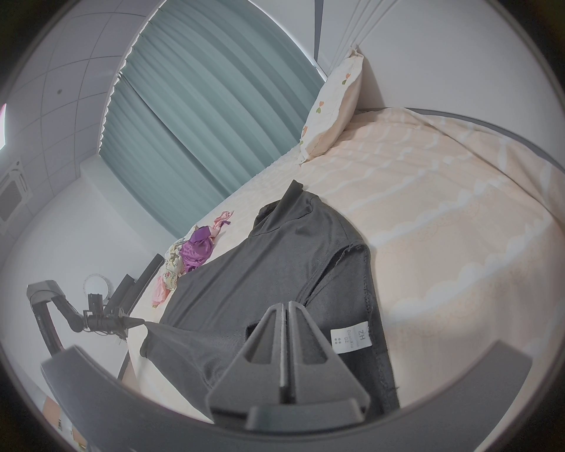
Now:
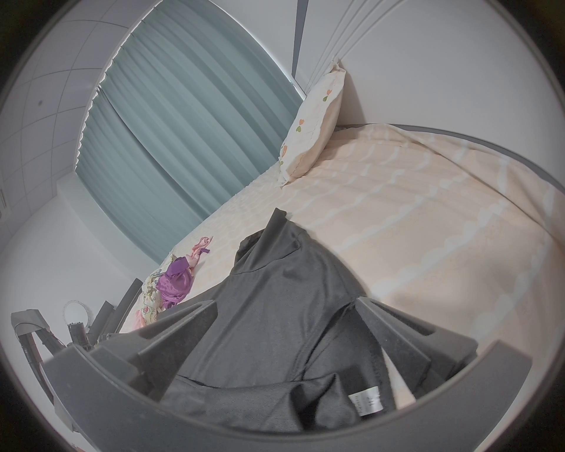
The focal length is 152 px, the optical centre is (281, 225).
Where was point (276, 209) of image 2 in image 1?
[294, 181]
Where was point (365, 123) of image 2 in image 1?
[384, 107]
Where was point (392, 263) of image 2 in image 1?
[390, 220]
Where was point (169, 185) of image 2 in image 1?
[192, 165]
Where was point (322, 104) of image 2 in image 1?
[341, 87]
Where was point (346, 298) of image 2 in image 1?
[345, 242]
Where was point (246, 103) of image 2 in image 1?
[268, 86]
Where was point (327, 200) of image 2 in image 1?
[341, 174]
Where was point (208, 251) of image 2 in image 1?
[229, 222]
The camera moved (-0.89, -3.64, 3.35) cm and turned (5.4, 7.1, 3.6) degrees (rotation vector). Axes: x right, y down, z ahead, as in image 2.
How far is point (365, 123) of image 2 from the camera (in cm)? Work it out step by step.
Same point in image 1: (384, 107)
Lens distortion: too large to triangulate
Depth ≈ 40.2 cm
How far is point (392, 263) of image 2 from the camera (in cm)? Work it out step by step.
Same point in image 1: (390, 220)
Lens distortion: too large to triangulate
Depth ≈ 13.2 cm
